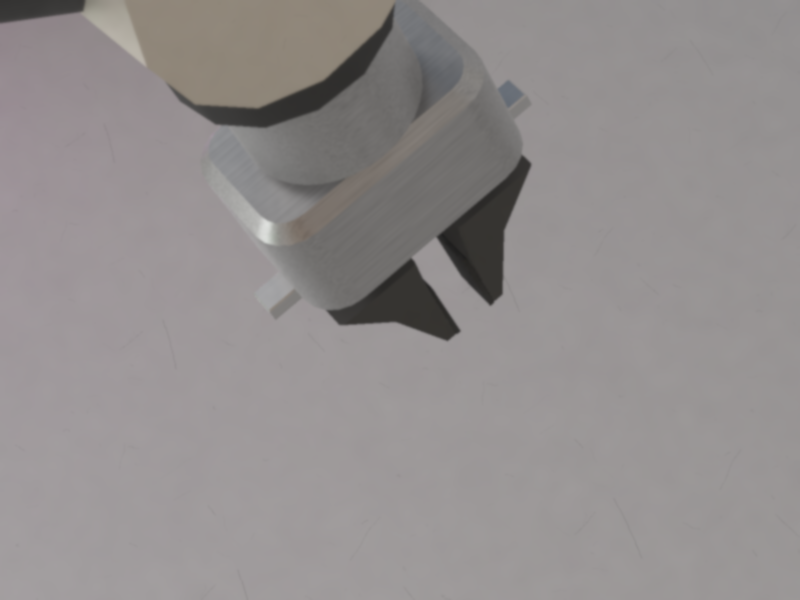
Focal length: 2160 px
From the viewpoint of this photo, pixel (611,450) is 2026 millimeters away.
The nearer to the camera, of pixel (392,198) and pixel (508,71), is pixel (392,198).
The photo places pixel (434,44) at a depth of 632 millimeters.
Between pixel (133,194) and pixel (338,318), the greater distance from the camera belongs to pixel (133,194).
